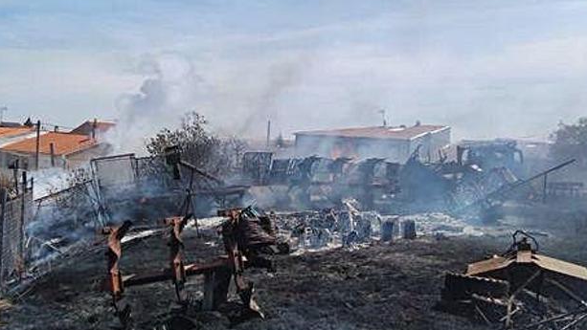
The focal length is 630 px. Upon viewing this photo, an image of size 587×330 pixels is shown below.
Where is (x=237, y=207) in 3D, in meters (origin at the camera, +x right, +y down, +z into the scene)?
(-2.06, 1.53, 22.91)

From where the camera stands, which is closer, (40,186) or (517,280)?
(517,280)

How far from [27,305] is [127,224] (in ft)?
9.54

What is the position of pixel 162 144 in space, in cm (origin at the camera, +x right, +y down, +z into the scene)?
(-584, -89, 2790)

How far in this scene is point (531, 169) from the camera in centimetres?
4248

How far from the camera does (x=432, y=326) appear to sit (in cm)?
955

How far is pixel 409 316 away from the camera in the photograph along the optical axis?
10135 mm

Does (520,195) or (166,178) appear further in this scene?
(520,195)

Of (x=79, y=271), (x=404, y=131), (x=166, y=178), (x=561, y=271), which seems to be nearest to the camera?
(x=561, y=271)

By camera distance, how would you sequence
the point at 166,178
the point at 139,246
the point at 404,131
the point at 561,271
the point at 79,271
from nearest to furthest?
1. the point at 561,271
2. the point at 79,271
3. the point at 139,246
4. the point at 166,178
5. the point at 404,131

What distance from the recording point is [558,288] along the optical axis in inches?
415

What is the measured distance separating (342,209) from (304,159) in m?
5.95

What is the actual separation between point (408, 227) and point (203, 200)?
7.72m

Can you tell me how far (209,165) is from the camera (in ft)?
91.2

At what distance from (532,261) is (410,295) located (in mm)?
2156

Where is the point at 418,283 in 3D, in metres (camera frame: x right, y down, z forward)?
(2.41, 2.29, 12.39)

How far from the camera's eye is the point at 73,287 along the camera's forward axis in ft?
39.8

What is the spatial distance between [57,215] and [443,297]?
12.6 metres

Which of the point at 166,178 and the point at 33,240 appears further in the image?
the point at 166,178

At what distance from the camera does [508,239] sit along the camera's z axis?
724 inches

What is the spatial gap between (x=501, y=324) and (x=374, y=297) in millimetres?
2495

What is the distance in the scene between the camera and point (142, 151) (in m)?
39.4

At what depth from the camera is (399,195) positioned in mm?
28656
